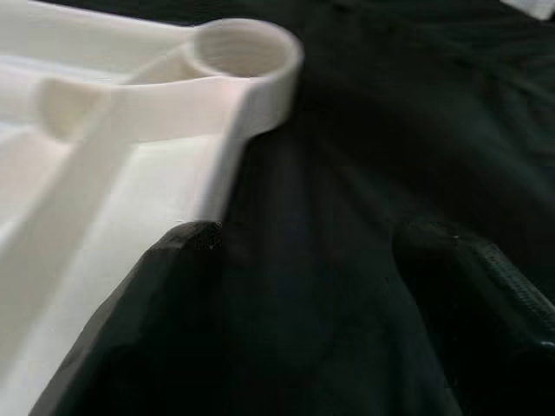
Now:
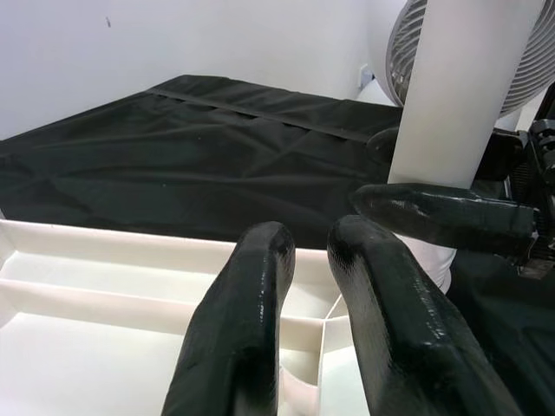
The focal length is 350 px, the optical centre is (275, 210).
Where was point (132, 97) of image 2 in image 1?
out of view
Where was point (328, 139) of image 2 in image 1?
out of view
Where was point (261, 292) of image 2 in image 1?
on the gripper
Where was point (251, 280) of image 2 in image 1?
on the gripper
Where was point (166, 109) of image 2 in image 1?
out of view
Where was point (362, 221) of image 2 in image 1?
on the gripper
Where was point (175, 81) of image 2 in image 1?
out of view
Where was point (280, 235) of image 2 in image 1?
on the gripper
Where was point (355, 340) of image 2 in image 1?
on the gripper
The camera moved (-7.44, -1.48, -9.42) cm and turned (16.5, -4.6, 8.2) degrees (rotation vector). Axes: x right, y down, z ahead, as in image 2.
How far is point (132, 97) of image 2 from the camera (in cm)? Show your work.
In image 1: out of view, so can't triangulate
Depth by eye ≈ 60.0 cm
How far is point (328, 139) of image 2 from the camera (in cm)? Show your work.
In image 1: out of view, so can't triangulate
Depth by eye ≈ 45.2 cm
